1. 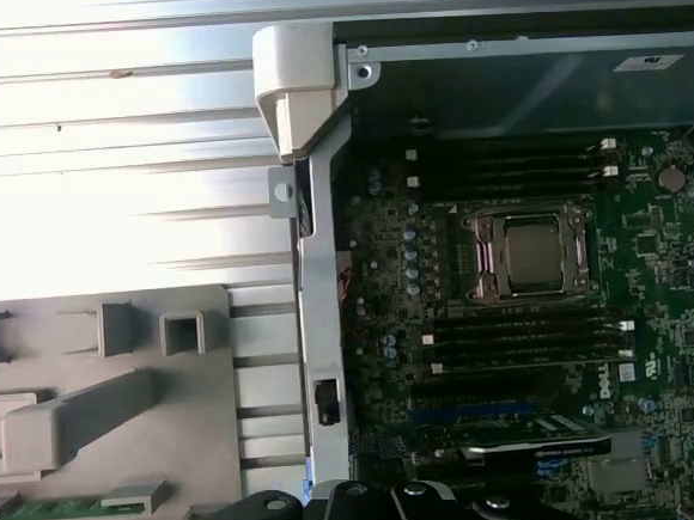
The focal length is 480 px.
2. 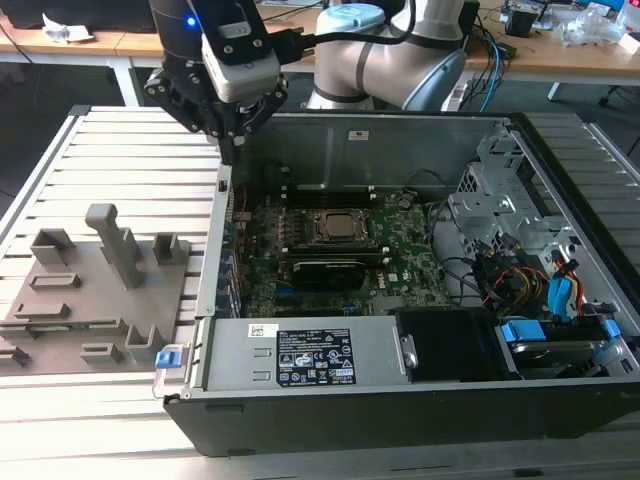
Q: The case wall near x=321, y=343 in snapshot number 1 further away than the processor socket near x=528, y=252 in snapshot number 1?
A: No
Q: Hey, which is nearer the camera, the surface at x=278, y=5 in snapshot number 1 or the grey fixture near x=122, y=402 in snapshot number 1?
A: The grey fixture near x=122, y=402 in snapshot number 1
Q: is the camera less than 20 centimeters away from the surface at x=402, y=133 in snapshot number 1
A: No
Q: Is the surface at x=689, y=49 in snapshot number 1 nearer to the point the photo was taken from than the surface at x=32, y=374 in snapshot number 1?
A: Yes
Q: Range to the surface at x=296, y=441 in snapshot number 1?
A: 36.5 centimeters
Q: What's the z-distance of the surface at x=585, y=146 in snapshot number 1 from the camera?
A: 36.6 centimeters
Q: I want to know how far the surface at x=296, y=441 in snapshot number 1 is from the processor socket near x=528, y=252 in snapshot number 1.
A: 22.9 centimeters
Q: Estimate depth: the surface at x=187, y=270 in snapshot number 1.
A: 37.3 centimeters
